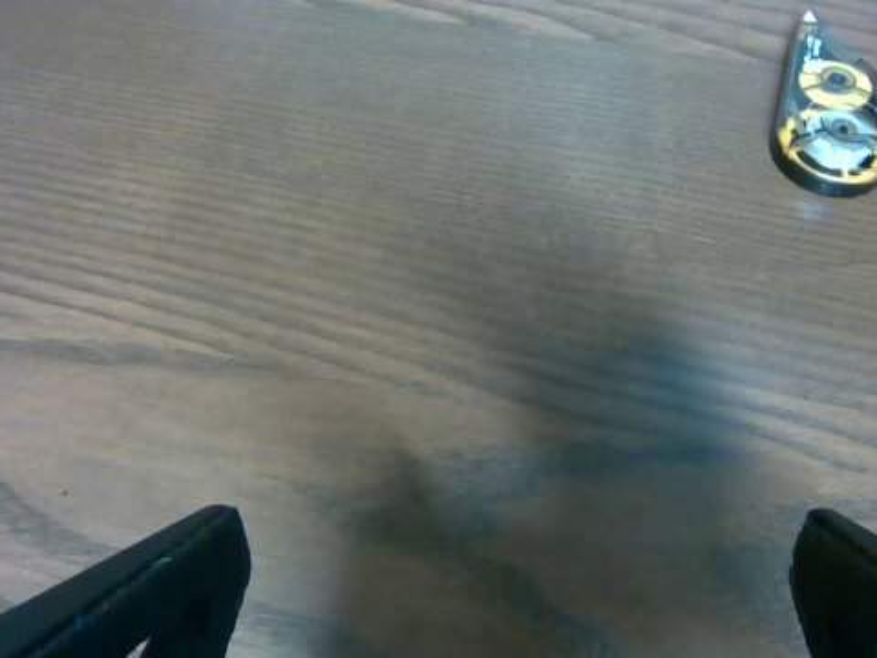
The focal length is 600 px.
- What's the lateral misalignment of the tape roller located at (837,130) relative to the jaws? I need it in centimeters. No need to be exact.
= 12 to the right
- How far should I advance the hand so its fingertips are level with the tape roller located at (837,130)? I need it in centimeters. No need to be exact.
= 17
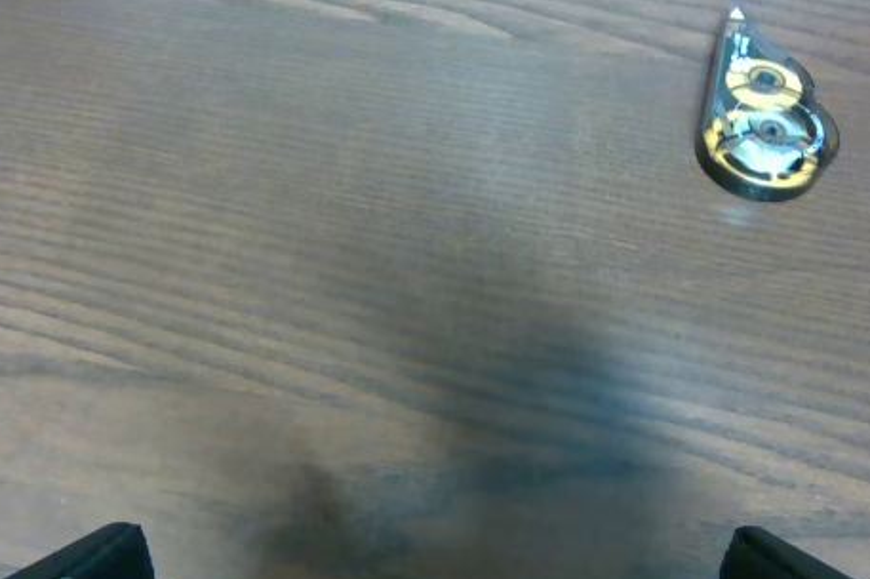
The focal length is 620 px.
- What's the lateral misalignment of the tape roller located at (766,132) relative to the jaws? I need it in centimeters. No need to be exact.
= 12 to the right
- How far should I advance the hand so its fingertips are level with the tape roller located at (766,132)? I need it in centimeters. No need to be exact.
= 17
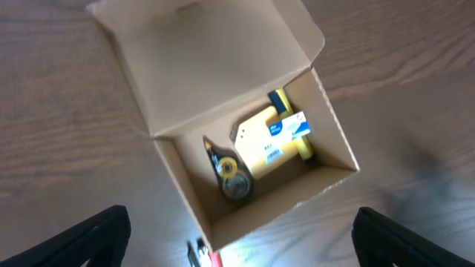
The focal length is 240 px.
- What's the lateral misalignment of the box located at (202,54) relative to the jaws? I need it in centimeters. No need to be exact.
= 4 to the left
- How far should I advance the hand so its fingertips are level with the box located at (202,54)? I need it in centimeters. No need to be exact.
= 21
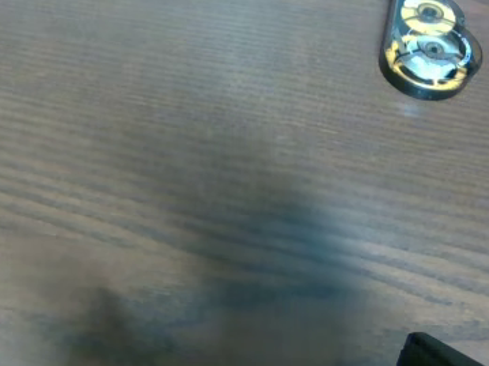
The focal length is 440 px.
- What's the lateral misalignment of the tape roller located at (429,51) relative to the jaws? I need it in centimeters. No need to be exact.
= 12 to the right
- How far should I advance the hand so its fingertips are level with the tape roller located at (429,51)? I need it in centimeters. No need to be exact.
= 17
